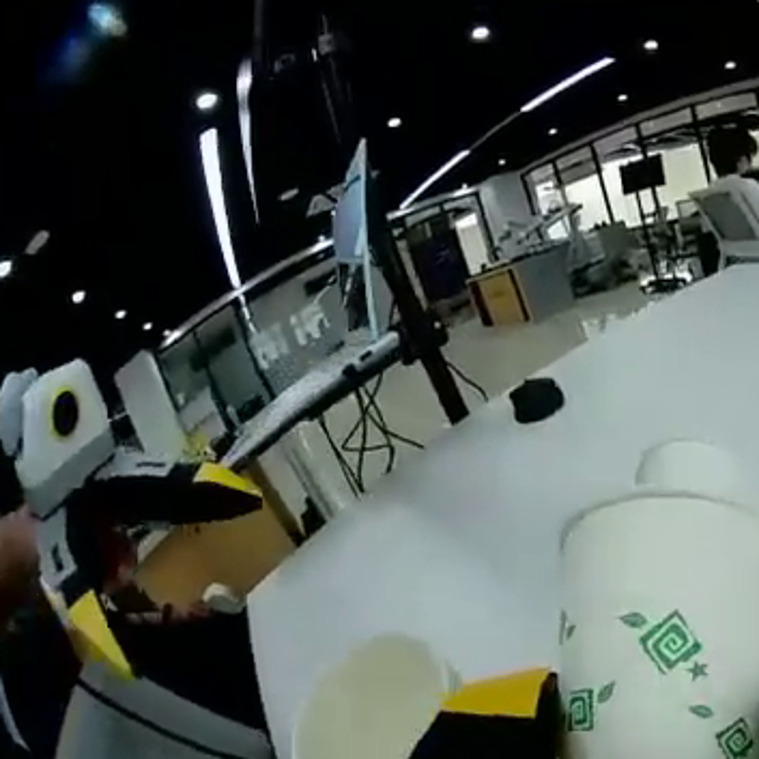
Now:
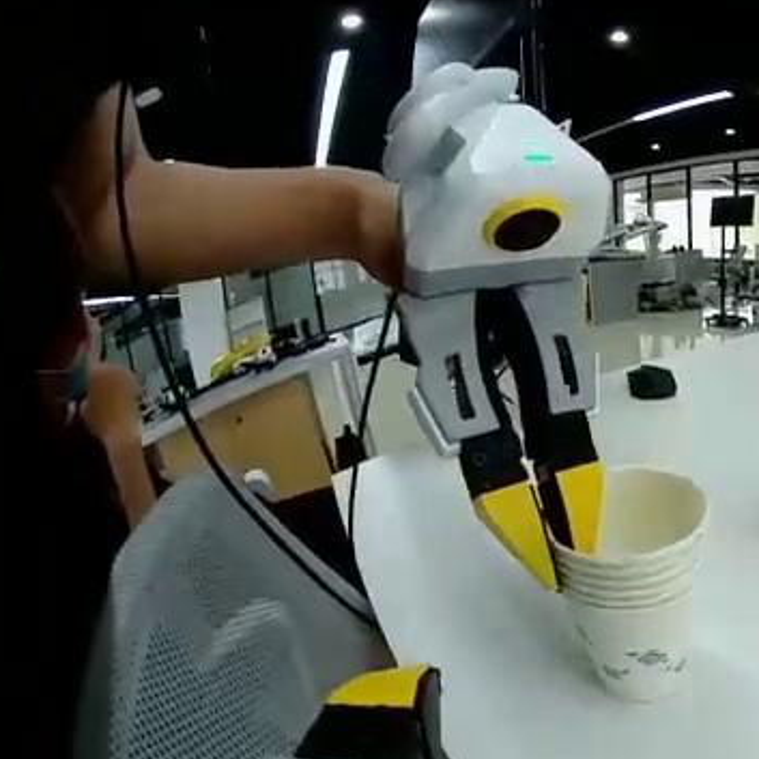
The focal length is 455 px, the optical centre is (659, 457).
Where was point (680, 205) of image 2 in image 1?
[592, 182]
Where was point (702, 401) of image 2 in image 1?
[599, 401]
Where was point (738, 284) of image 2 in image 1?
[668, 246]
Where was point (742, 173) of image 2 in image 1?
[647, 134]
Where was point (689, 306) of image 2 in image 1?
[624, 279]
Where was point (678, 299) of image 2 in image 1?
[611, 276]
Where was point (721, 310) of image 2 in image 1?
[656, 276]
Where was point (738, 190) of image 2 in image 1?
[646, 152]
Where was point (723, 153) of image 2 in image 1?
[622, 120]
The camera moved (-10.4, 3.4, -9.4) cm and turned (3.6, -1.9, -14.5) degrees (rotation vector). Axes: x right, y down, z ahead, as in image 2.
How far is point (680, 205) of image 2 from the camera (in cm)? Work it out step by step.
Same point in image 1: (592, 182)
Lens distortion: too large to triangulate
Depth ~ 522.4 cm
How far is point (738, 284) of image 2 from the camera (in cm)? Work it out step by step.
Same point in image 1: (668, 246)
Lens distortion: too large to triangulate
Depth ~ 501.6 cm
